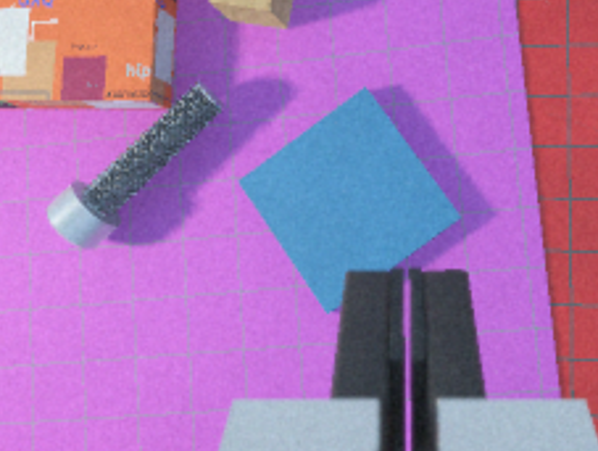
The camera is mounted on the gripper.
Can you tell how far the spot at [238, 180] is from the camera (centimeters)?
36.9
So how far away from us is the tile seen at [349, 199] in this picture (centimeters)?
34.4
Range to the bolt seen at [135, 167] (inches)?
14.2
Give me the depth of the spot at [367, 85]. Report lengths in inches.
13.9
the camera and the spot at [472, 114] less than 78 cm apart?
Yep
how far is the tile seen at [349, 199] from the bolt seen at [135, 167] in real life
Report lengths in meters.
0.106
